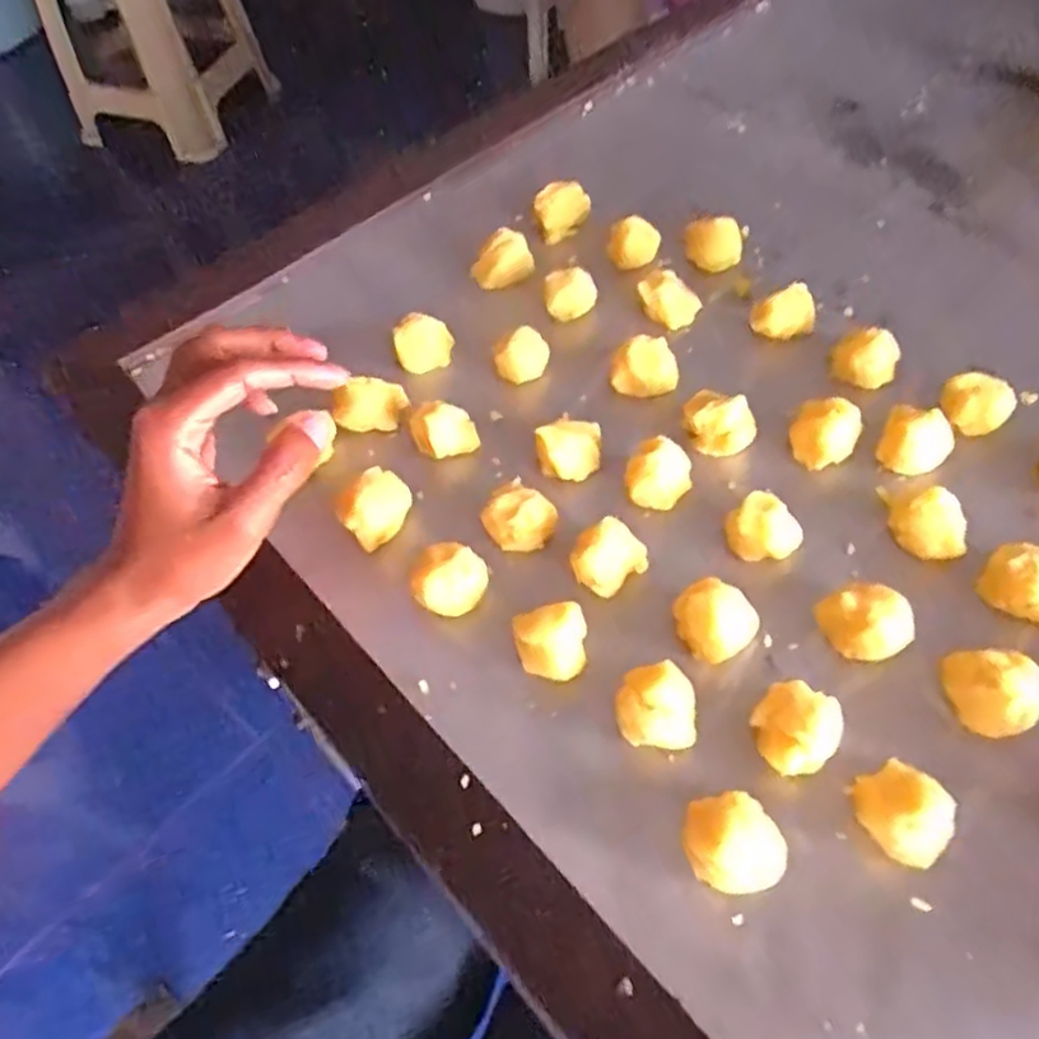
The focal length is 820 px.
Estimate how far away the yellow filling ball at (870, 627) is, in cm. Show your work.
Endpoints: (815, 619), (914, 619)
Actual size ~ 4.3 cm
Apparent size = 914 - 815 = 99 px
Depth = focal length * actual size / apparent size = 820 * 4.3 / 99 = 35.6 cm
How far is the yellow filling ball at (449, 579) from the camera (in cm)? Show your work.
Endpoints: (410, 579), (489, 579)
Actual size ~ 3.7 cm
Apparent size = 489 - 410 = 79 px
Depth = focal length * actual size / apparent size = 820 * 3.7 / 79 = 38.4 cm
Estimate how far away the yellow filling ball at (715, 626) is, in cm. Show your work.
Endpoints: (689, 585), (740, 652)
Actual size ~ 3.7 cm
Apparent size = sqrt((740 - 689)**2 + (652 - 585)**2) = 84 px
Depth = focal length * actual size / apparent size = 820 * 3.7 / 84 = 36.1 cm
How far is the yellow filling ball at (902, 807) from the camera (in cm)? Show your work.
Endpoints: (856, 777), (938, 859)
Actual size ~ 4.4 cm
Apparent size = sqrt((938 - 856)**2 + (859 - 777)**2) = 116 px
Depth = focal length * actual size / apparent size = 820 * 4.4 / 116 = 31.1 cm
